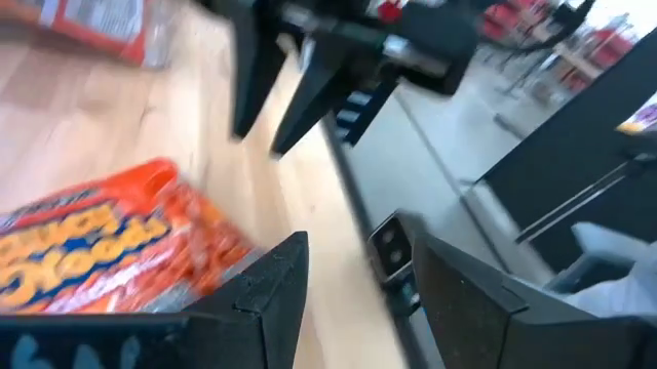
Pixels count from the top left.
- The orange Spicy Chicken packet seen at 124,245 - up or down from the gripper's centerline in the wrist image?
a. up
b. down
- b
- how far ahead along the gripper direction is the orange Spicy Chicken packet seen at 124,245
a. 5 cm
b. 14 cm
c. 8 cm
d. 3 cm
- a
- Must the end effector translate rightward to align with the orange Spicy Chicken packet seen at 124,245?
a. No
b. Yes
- a
